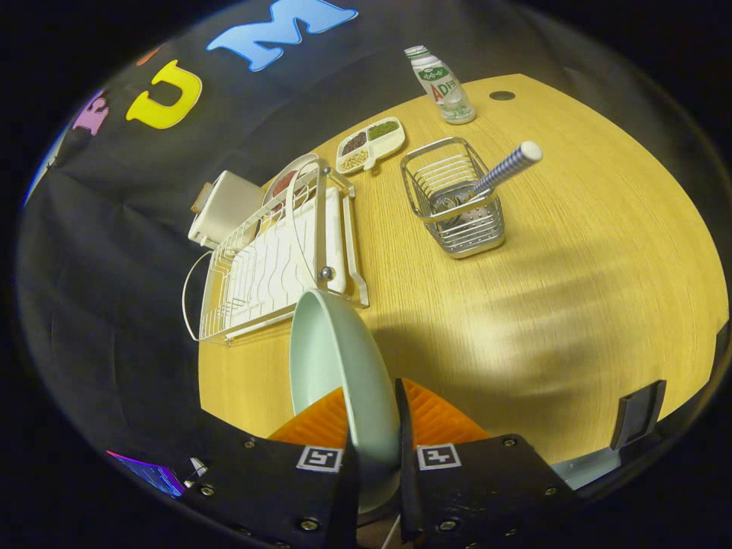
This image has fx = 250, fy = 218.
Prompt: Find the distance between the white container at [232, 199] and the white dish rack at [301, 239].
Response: ~0.300 m

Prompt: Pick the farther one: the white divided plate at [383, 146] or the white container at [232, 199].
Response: The white container is more distant.

